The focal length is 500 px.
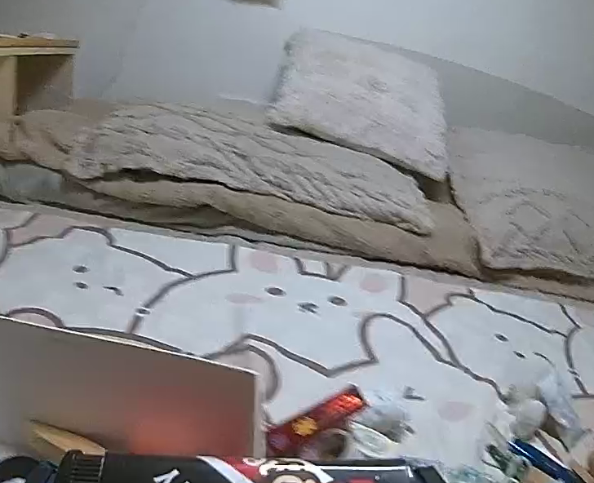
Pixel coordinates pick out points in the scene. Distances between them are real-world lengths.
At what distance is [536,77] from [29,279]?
4.351 ft

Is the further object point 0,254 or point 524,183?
point 524,183

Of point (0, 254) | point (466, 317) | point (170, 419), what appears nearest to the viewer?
point (170, 419)

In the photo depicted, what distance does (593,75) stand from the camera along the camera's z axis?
1.249 m

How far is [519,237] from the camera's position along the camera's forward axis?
937mm

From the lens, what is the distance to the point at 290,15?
1189mm

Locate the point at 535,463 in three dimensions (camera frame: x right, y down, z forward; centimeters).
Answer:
(23.5, 19.6, 40.5)

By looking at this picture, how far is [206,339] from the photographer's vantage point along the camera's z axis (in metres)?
0.556

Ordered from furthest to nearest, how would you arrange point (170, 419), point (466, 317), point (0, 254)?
point (466, 317) → point (0, 254) → point (170, 419)

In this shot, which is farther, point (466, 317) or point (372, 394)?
point (466, 317)

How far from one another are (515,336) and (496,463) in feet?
1.052

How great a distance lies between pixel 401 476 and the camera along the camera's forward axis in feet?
0.331

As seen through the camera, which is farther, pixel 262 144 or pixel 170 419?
pixel 262 144

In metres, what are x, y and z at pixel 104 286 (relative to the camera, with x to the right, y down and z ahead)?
(-0.248, 0.054, 0.614)

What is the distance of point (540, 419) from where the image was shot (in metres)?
0.485

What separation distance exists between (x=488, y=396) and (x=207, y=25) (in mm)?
1071

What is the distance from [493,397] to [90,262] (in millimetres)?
556

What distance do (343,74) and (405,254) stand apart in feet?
1.375

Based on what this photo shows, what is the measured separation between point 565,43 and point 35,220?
1.399 m

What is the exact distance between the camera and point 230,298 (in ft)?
2.151

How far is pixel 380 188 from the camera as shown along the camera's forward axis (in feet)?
3.104

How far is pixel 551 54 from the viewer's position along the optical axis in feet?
4.031

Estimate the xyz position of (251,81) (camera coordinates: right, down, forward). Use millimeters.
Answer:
(-105, -414, 1246)
